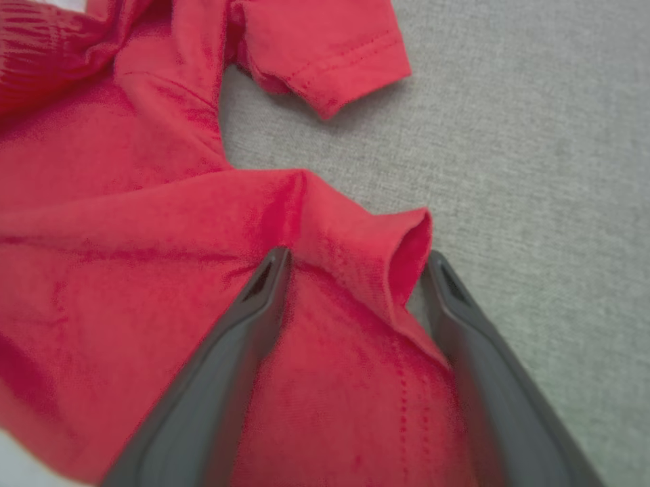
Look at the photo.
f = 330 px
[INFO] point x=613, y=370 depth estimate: 3.1 inches
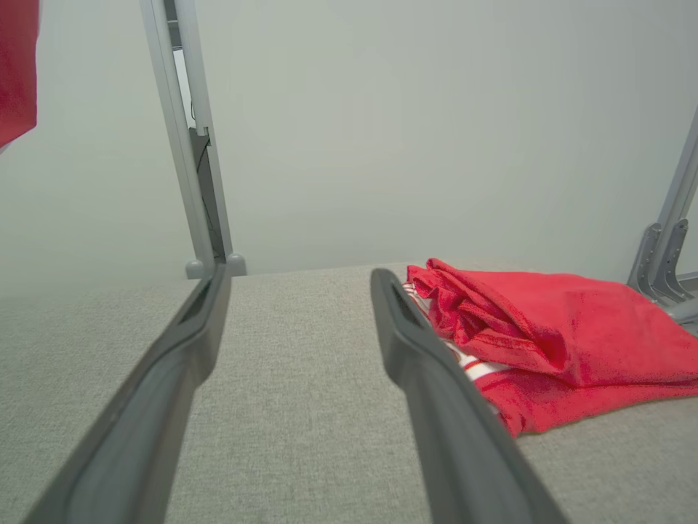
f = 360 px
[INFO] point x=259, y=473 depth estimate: 7.5 inches
